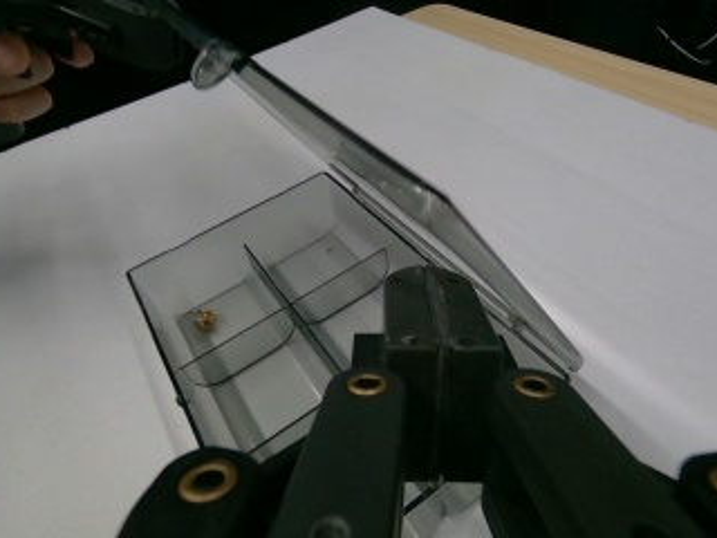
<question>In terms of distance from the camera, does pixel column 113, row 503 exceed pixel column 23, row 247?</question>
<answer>no</answer>
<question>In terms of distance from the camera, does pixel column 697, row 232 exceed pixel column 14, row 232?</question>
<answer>no</answer>
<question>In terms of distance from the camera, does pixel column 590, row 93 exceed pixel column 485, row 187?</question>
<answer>yes</answer>
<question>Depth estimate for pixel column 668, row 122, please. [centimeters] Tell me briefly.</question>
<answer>That's 34.2 cm.</answer>
